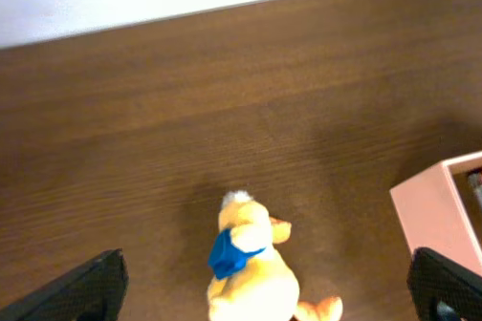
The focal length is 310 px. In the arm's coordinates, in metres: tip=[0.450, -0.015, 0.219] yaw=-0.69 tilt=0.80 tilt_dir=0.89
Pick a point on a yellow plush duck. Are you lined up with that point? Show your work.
Yellow plush duck: pixel (252, 290)
Where the gripper would land, going straight down: (269, 267)
Offset right in the picture ≈ -0.013 m
Offset up in the picture ≈ -0.017 m
Picture right, in the arm's axes = (cos(yaw), sin(yaw)) = (cos(-0.69), sin(-0.69)) = (0.771, -0.637)
Picture up, in the arm's axes = (-sin(yaw), cos(yaw)) = (0.637, 0.771)
Move = offset right × picture right + offset up × picture up = -0.013 × (0.771, -0.637) + (-0.017) × (0.637, 0.771) = (-0.021, -0.005) m
Goal = tip + move = (0.450, -0.015) + (-0.021, -0.005) = (0.429, -0.020) m
Length of the move = √((-0.021)² + (-0.005)²) = 0.022 m
Lined up (within 0.02 m)? 0.022 ≥ 0.02, so no
